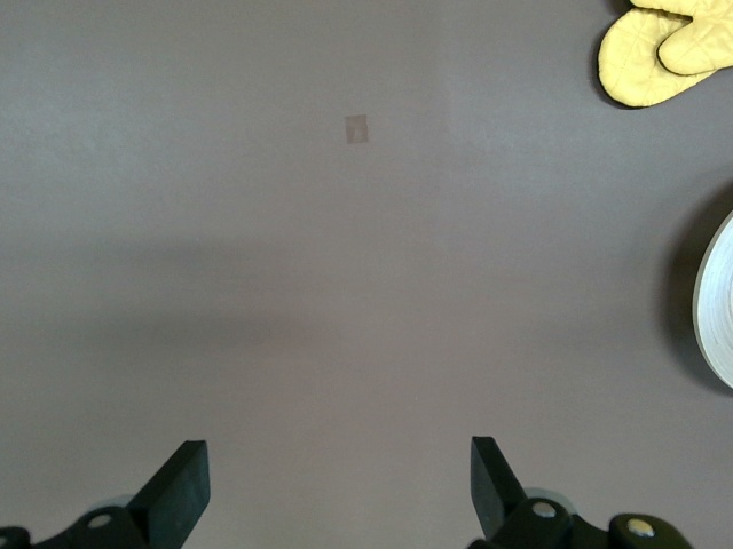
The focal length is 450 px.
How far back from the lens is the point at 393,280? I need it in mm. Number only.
525

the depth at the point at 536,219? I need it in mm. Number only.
515

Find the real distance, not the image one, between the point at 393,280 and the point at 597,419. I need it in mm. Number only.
321

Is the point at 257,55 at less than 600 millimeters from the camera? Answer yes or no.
yes

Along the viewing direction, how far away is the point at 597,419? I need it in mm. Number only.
566

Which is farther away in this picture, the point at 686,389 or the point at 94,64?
point at 686,389

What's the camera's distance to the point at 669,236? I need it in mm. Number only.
521

